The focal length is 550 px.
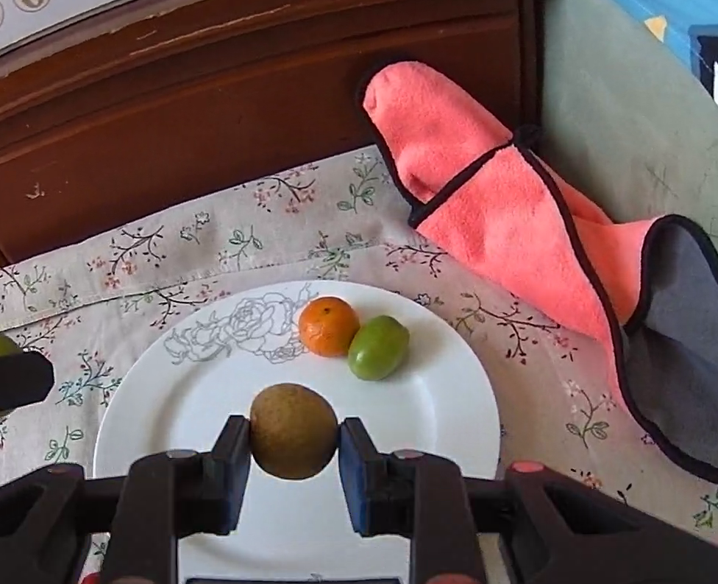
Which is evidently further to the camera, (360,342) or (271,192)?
(271,192)

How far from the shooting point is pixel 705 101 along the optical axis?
21.7 centimetres

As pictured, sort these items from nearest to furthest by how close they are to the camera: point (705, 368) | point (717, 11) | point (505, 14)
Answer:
point (717, 11)
point (705, 368)
point (505, 14)

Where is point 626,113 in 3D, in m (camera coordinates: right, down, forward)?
(0.165, -0.108, 0.294)

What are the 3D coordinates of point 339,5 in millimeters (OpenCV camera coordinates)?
(-8, -172, 298)

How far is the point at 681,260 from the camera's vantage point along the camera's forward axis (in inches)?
10.28

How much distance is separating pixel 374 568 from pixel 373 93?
0.902ft

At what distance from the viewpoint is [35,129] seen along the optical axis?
0.316 meters

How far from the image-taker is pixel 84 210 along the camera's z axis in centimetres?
37.0

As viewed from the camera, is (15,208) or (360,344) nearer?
(360,344)

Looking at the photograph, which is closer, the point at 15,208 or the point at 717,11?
the point at 717,11

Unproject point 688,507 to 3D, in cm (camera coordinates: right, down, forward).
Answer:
(16.3, 10.1, 21.6)

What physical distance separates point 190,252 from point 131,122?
0.100 meters

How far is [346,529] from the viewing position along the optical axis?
0.230 m

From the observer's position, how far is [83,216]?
0.372 m

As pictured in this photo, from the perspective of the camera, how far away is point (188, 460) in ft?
0.318

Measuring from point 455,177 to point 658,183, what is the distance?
13.0cm

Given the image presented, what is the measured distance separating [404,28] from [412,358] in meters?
0.213

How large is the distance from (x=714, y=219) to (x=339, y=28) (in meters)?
0.248

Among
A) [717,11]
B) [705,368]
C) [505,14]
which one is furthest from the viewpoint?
[505,14]

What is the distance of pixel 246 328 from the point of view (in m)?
0.319

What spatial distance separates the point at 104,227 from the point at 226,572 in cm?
27.8

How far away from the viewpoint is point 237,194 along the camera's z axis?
0.364 meters
